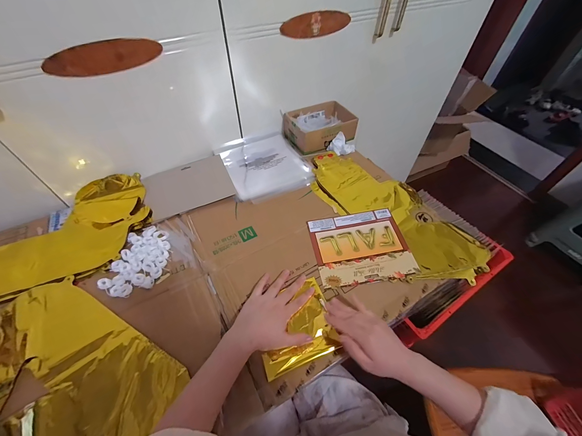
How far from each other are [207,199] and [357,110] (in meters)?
1.09

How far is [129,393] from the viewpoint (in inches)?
14.05

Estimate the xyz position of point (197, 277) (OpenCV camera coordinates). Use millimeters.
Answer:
(-179, 113, 478)

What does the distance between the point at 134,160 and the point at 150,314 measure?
0.38 m

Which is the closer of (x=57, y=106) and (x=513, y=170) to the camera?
(x=57, y=106)

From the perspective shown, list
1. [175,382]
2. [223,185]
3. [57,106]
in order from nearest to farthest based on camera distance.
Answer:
[175,382] → [57,106] → [223,185]

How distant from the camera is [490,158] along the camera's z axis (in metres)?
1.84

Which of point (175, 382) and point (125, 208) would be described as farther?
point (125, 208)

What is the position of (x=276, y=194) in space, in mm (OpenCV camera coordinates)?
(-34, -58, 608)

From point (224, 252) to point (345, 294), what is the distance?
253mm

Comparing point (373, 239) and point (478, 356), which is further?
point (478, 356)

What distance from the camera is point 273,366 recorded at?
388mm

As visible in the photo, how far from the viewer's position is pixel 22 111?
0.45 m

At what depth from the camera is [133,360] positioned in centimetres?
38.3

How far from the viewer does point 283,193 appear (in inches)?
24.14

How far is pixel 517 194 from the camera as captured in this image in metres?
1.75

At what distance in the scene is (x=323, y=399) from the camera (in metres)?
0.51

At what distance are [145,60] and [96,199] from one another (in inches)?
13.16

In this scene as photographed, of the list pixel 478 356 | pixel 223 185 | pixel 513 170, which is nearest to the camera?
pixel 223 185

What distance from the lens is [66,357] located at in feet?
1.27

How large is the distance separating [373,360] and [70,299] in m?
0.52

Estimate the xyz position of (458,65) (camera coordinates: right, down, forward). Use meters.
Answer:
(0.662, -0.603, 0.987)

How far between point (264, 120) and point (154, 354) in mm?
615
